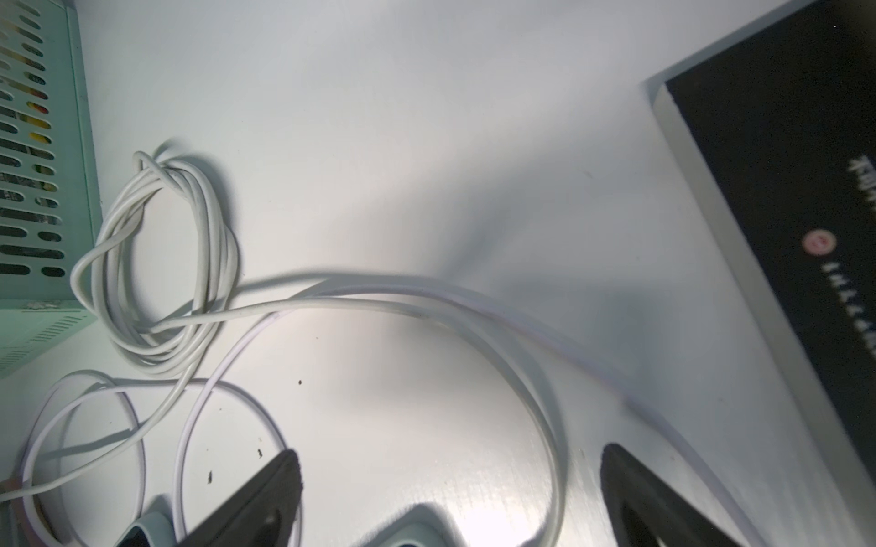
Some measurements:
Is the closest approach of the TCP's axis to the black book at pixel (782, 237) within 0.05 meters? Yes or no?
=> no
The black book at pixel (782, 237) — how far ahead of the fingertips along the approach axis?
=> about 26 millimeters
